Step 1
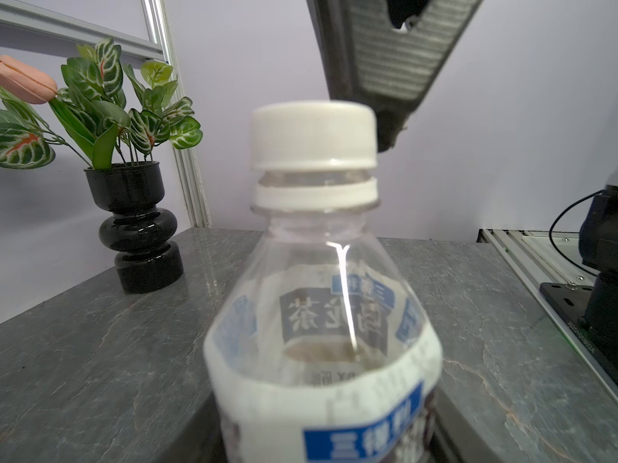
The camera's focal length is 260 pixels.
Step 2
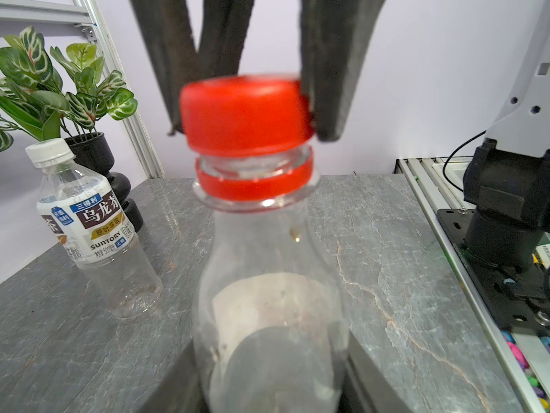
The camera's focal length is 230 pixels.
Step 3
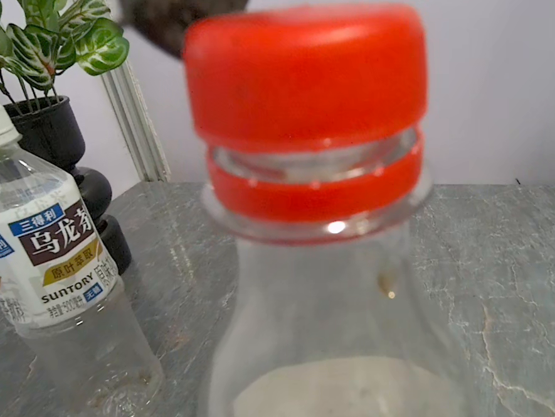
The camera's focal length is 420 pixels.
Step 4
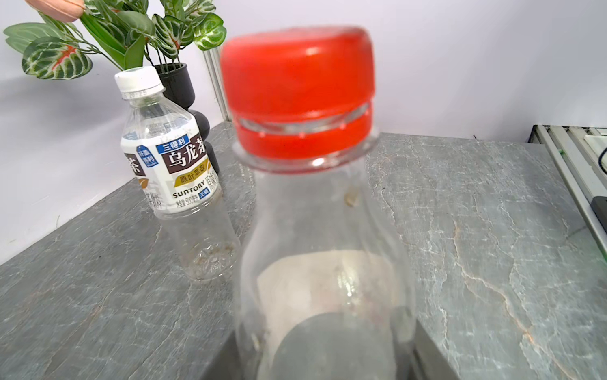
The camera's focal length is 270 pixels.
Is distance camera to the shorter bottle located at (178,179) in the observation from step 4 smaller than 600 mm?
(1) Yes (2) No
1
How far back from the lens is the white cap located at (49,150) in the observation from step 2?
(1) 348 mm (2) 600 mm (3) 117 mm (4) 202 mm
4
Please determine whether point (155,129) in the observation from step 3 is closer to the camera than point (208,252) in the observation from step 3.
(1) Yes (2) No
2
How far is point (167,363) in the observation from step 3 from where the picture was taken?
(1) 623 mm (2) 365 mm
2
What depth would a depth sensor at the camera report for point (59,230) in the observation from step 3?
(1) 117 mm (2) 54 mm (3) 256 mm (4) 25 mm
3
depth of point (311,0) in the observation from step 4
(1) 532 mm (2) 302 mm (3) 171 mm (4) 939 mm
1
